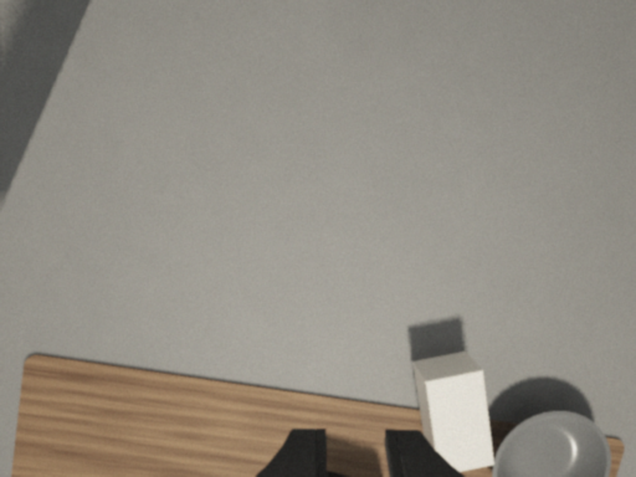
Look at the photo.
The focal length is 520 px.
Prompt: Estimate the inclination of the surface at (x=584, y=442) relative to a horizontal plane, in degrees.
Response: 42°

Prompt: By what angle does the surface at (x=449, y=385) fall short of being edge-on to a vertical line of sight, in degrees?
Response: 90°

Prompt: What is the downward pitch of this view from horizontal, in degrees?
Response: 79°

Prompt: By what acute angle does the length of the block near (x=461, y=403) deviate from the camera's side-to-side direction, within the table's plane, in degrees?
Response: 80°

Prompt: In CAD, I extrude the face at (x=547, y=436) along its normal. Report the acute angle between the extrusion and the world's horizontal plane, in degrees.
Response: 90°

